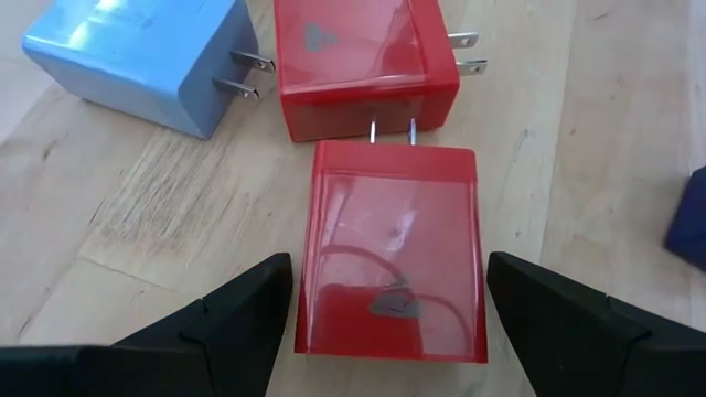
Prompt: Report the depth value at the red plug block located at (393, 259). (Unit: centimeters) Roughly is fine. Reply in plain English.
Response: Roughly 9 centimeters from the viewpoint.

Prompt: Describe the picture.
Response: A black gripper's fingers sit on either side of a glossy red block with metal prongs, with another red block, a light-blue one and part of a dark blue object nearby on a pale wooden surface.

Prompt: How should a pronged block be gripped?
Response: By its sides, avoiding the prongs.

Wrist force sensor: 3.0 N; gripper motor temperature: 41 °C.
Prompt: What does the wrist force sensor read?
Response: The wrist force sensor reads 3.0 N.

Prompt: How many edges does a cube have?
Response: A cube has 12 edges.

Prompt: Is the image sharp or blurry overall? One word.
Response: Sharp

